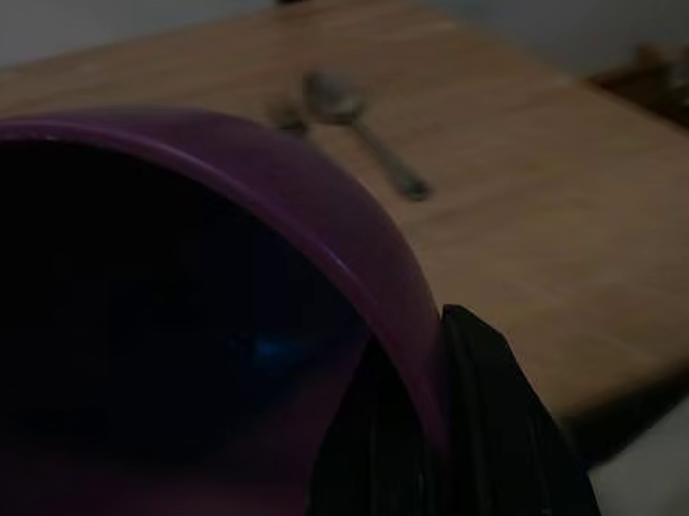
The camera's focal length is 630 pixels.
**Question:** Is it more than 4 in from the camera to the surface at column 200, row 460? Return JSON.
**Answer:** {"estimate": true}

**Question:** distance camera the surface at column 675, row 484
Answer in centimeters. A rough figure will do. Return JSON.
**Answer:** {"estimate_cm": 91}

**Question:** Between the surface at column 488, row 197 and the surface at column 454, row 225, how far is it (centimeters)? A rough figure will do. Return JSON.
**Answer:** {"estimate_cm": 3}

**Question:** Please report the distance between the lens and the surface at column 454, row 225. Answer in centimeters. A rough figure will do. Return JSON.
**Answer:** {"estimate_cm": 32}

